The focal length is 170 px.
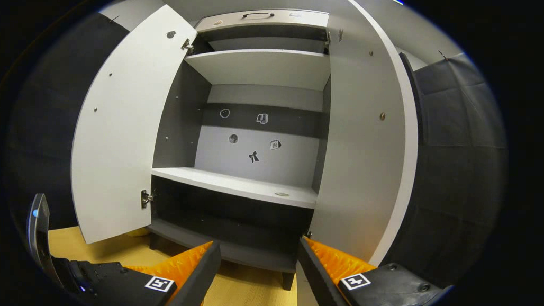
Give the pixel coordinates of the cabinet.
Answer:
(255, 185)

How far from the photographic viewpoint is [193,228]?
1.660 feet

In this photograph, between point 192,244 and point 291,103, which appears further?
point 291,103

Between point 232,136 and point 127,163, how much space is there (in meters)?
0.408

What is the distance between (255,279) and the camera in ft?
1.400

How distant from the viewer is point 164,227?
446mm

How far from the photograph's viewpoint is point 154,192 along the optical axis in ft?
1.379

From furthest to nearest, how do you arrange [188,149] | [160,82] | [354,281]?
[188,149]
[160,82]
[354,281]

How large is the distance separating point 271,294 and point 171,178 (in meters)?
0.522

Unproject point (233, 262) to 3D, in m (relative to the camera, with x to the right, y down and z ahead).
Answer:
(-0.137, 0.465, 0.495)

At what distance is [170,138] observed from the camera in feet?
1.578

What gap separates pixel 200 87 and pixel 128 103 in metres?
0.357

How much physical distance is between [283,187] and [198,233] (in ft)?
1.158

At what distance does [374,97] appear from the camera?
159mm

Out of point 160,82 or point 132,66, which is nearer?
point 132,66

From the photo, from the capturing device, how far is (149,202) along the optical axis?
39.4 cm

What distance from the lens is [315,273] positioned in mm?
84

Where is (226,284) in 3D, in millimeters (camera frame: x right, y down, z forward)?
(-137, 482, 375)
